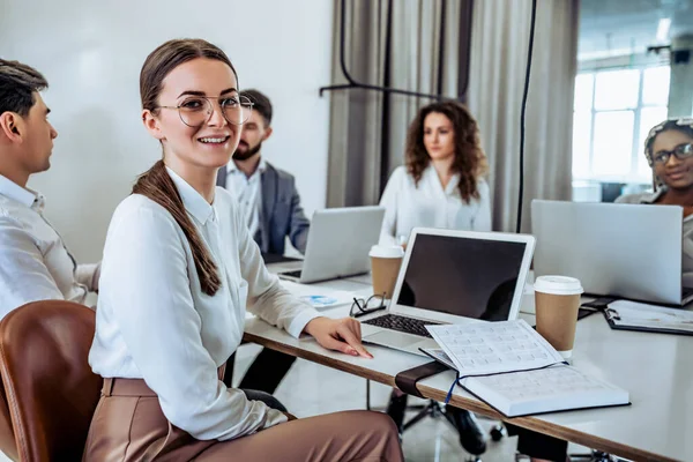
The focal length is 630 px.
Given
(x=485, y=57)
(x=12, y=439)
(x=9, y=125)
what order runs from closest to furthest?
(x=12, y=439) < (x=9, y=125) < (x=485, y=57)

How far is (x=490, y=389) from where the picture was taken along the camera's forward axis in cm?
99

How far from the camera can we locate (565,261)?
1.77m

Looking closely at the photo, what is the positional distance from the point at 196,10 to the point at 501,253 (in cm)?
228

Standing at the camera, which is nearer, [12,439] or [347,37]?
[12,439]

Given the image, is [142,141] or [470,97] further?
[470,97]

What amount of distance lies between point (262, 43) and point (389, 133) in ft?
3.20

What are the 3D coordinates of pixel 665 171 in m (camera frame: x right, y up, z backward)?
(1.00, 0.19, -1.97)

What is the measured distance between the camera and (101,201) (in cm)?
279

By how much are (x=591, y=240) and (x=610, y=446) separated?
95cm

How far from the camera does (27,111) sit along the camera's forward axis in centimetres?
157

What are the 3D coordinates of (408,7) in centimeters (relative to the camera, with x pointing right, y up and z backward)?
(37, 134, -375)

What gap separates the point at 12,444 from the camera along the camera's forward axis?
1096mm

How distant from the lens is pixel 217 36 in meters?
3.18

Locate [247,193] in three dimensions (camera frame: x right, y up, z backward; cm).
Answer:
(-47, 18, -300)

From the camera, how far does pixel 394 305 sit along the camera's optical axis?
60.7 inches

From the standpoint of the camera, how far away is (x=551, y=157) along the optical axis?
3264 mm

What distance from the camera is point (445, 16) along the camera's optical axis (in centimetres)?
385

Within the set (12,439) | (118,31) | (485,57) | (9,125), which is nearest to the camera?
(12,439)

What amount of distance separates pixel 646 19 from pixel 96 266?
7.34 feet

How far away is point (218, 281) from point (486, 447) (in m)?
1.49

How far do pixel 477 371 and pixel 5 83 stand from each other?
4.33 feet

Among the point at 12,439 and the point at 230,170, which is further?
the point at 230,170
